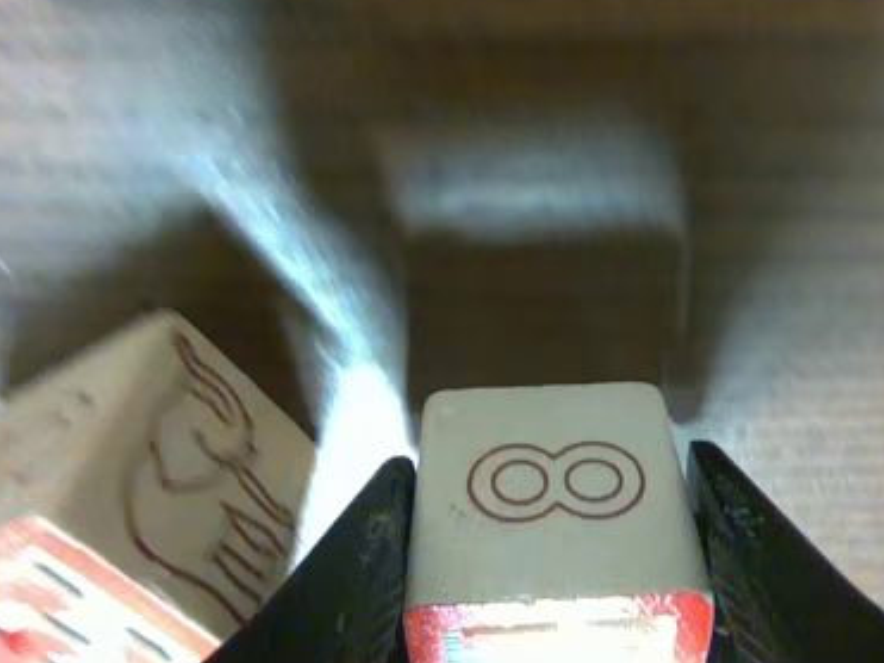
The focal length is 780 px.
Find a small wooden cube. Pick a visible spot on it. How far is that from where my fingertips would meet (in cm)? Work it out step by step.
Where the fingertips would meet: at (534, 521), depth ≈ 9.5 cm
Small wooden cube: at (549, 487), depth ≈ 8.3 cm
Forward = object depth - fingertip depth = 8.3 - 9.5 = -1.2 cm
Right of the fingertips ≈ 0.2 cm
Down from the fingertips ≈ -0.8 cm
Total distance = √(forward² + right² + down²) = √((-1.2)² + 0.2² + (-0.8)²) = 1.5 cm
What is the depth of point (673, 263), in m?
0.090
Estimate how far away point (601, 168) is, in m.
0.084
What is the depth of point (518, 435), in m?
0.088
